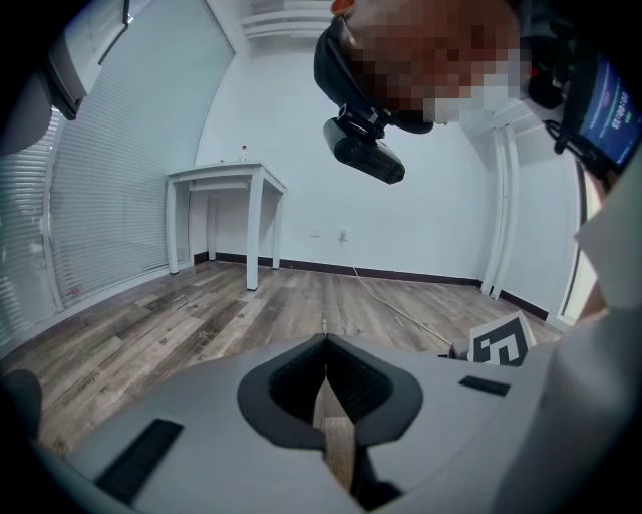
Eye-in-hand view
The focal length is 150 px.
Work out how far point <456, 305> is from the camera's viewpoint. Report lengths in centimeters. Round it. 89 cm
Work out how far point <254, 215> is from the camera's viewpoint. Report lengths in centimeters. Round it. 77 cm
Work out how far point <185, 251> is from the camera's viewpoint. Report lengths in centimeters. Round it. 105 cm
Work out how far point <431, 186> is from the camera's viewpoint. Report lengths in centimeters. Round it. 126 cm
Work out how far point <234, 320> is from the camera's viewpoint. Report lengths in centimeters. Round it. 57 cm
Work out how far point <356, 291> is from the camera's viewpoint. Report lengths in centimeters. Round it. 105 cm
